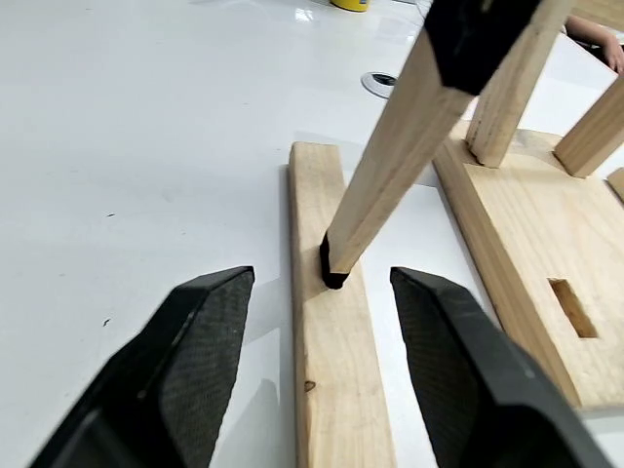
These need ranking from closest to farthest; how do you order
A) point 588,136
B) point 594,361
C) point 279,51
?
1. point 594,361
2. point 588,136
3. point 279,51

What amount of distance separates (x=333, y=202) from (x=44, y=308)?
0.506ft

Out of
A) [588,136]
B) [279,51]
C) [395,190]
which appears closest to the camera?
[395,190]

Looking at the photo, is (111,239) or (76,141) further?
(76,141)

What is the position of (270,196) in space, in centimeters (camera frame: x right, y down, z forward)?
(-3.3, -4.0, 20.0)

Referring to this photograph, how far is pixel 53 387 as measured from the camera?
117 mm

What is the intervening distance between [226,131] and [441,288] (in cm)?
21.7

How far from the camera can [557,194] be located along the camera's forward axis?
0.223m

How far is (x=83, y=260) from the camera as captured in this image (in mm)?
150

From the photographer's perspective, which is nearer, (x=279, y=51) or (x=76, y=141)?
(x=76, y=141)

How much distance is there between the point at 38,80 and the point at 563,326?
1.298ft

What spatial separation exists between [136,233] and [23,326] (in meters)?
0.063

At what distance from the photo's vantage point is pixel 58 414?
11.3 centimetres

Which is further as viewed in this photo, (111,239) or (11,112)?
(11,112)

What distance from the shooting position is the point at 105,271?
5.87 inches

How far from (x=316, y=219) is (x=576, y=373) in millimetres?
150

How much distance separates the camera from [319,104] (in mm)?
282

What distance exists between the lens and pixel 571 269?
18.0 centimetres

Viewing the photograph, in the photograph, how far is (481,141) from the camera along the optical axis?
0.221 meters

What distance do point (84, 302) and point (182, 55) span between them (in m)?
0.265

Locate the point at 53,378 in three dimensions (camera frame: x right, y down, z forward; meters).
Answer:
(-0.108, 0.050, 0.119)

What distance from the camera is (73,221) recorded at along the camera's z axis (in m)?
0.161

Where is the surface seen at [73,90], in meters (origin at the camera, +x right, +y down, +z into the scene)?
(-0.190, -0.128, 0.228)
